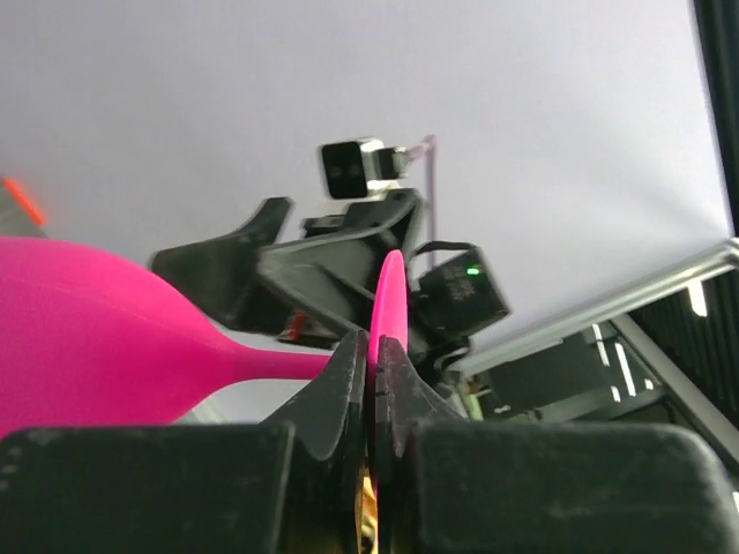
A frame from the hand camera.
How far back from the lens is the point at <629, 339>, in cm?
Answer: 443.0 cm.
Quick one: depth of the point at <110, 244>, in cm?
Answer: 74.6 cm.
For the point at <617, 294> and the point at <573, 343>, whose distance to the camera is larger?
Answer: The point at <573, 343>.
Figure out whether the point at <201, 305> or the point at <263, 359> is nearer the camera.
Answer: The point at <263, 359>.
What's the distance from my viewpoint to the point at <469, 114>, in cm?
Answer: 69.0 cm.
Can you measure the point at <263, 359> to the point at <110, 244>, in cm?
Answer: 68.1 cm.
